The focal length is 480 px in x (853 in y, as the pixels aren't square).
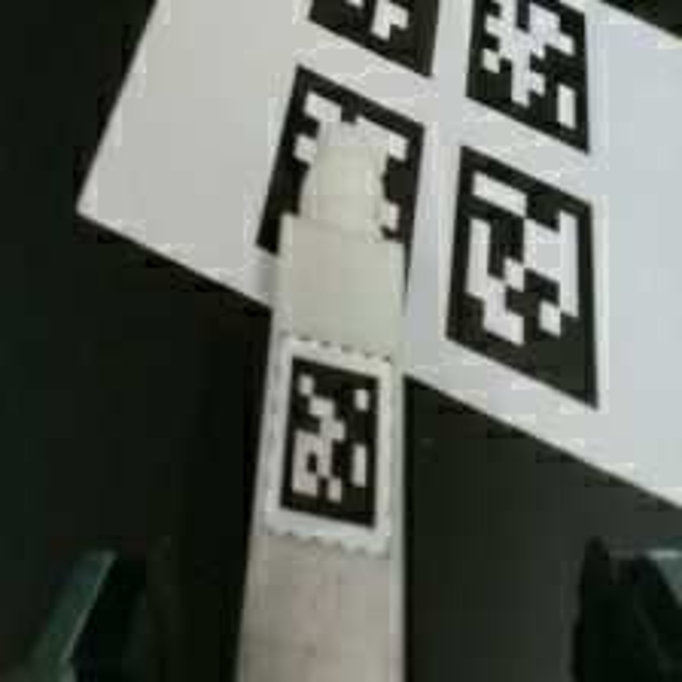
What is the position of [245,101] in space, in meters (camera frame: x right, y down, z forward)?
(-0.034, -0.045, 0.165)

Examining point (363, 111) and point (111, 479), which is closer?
point (111, 479)

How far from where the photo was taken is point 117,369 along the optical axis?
0.427 feet

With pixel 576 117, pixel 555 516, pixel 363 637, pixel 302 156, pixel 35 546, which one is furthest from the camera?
pixel 576 117

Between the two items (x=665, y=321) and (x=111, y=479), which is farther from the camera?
(x=665, y=321)

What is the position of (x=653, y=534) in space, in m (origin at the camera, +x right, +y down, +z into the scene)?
(0.088, 0.032, 0.139)

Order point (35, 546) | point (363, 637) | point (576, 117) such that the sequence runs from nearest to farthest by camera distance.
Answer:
point (363, 637), point (35, 546), point (576, 117)

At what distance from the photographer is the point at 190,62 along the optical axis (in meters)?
0.166

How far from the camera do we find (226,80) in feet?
0.546

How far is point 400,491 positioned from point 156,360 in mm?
72

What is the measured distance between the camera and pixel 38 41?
0.160 meters

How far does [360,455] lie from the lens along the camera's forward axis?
103mm

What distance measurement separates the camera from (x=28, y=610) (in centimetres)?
11.1

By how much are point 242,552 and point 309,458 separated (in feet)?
0.100

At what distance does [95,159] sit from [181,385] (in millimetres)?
53

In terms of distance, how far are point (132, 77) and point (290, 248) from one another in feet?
0.268

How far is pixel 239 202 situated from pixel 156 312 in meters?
0.032

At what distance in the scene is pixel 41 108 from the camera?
152mm

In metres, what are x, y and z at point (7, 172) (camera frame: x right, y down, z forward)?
(-0.101, -0.027, 0.143)

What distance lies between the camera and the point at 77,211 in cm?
14.3

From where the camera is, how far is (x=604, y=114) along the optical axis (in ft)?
0.621

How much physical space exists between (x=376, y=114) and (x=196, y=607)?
10.9 centimetres
